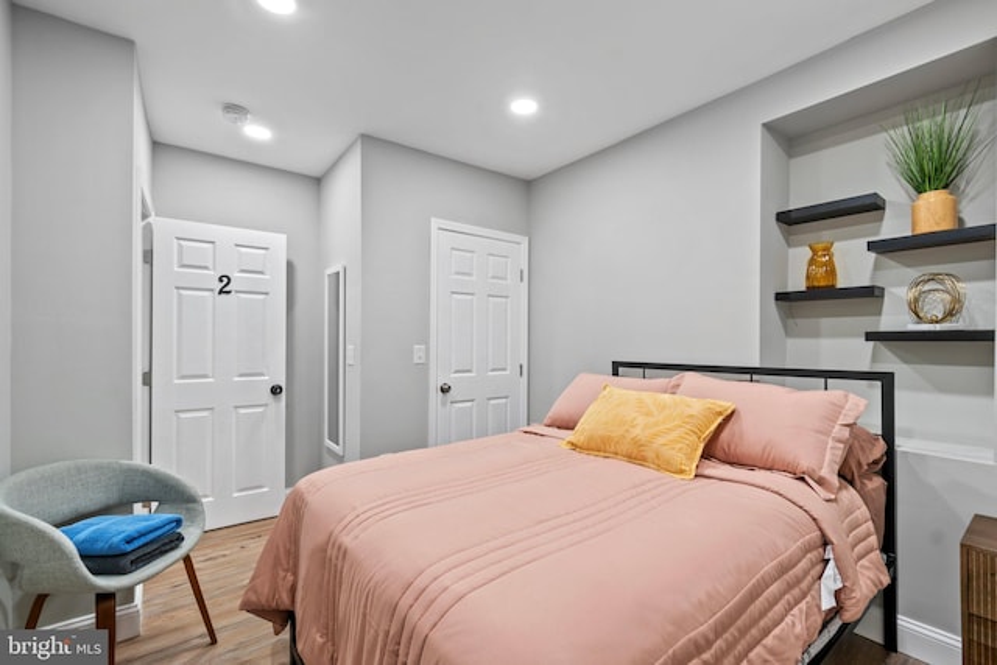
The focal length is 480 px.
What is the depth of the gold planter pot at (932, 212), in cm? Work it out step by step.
Endpoints: (911, 213), (958, 213)
True span ≈ 20.2 cm
Span in the image = 958 − 911 = 47 px
Depth = focal length × true span / span in the image = 480 × 20.2 / 47 = 206.3 cm
